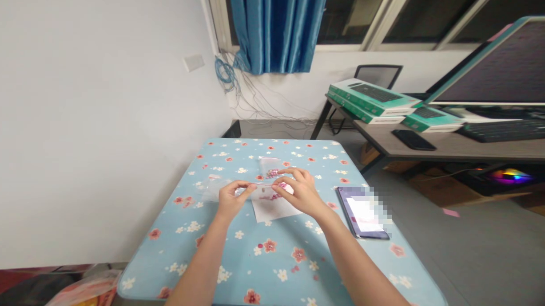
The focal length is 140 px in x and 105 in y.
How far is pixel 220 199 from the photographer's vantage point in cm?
29.4

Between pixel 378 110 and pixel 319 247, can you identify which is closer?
pixel 319 247

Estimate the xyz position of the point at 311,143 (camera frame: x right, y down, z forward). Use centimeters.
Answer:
(16.8, -5.8, 64.8)

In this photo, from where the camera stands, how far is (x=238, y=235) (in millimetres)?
328

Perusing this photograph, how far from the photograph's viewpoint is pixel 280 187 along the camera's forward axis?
0.307 metres

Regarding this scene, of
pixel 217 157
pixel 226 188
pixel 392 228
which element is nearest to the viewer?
pixel 226 188

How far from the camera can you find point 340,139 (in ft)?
5.910

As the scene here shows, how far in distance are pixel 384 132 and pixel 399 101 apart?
0.203 meters

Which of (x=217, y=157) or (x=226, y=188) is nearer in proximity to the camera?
(x=226, y=188)

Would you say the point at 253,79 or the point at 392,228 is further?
the point at 253,79

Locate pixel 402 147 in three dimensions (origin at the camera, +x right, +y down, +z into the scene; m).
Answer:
(0.449, -0.025, 0.538)

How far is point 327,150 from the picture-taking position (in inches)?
24.05

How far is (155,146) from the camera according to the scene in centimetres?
58.9

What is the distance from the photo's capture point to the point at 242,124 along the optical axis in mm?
1961

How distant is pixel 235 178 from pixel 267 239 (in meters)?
0.233

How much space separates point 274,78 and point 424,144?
64.49 inches

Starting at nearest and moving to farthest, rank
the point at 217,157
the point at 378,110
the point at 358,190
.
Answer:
the point at 358,190 → the point at 217,157 → the point at 378,110

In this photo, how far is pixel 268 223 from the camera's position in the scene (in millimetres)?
353

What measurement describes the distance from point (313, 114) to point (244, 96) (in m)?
1.076

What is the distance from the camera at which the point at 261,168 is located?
493 millimetres

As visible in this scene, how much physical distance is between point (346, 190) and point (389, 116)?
0.508 m

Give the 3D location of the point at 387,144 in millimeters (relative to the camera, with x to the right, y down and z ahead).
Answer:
(406, -39, 547)

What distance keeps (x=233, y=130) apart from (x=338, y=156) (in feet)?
3.593
